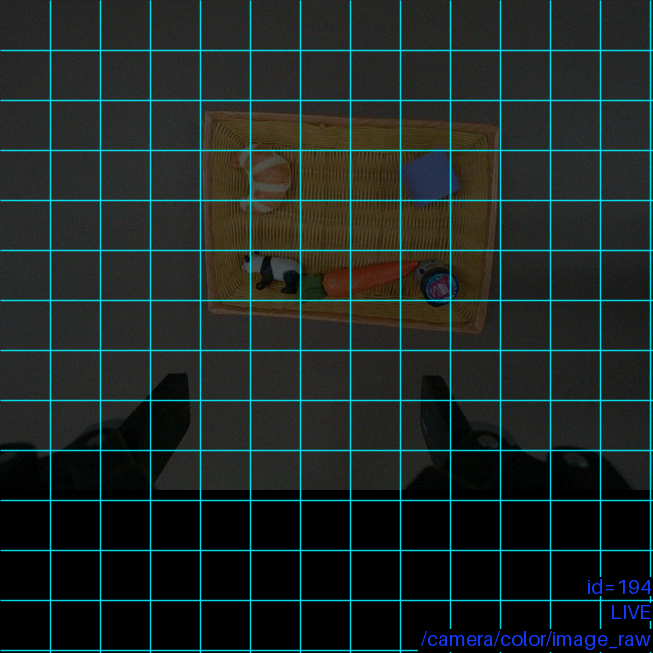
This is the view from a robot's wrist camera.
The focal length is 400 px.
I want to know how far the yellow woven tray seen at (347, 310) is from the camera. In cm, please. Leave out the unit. 57.7
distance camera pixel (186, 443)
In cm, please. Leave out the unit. 67.4
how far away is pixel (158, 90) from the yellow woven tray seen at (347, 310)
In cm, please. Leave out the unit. 43.5
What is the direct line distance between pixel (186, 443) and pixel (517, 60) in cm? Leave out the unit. 79.8
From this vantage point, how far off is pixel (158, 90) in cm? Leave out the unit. 59.2
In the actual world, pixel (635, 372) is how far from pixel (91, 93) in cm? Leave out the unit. 94.1
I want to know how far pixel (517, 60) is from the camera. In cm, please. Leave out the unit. 55.3
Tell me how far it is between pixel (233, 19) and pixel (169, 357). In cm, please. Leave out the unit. 53.5
